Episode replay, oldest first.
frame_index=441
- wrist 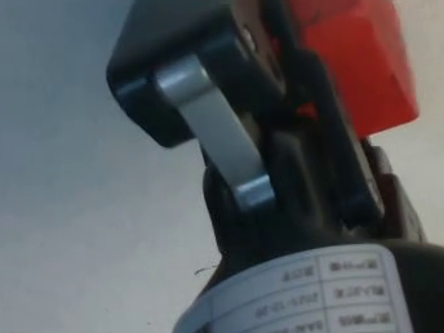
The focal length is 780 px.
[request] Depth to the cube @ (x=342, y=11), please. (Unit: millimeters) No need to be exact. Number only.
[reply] 203
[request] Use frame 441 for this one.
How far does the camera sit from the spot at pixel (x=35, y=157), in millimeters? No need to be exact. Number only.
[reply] 330
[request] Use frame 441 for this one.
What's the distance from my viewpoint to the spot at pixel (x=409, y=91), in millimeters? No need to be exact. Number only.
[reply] 236
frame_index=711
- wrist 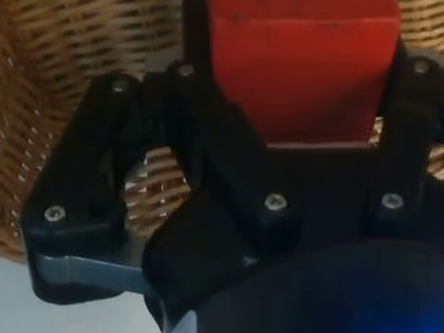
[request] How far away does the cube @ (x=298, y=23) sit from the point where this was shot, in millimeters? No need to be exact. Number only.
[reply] 183
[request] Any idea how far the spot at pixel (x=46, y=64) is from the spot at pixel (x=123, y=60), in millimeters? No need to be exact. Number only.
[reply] 29
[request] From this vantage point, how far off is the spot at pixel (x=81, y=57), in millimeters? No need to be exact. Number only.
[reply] 297
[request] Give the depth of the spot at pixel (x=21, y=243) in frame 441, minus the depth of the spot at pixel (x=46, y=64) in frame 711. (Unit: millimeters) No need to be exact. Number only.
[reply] 89
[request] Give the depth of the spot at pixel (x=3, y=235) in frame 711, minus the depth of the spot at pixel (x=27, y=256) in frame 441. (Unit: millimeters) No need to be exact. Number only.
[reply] -115
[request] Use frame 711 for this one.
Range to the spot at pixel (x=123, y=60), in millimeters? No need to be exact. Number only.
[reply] 300
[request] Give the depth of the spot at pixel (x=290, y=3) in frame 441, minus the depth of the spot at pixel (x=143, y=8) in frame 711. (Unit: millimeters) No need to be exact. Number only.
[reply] -73
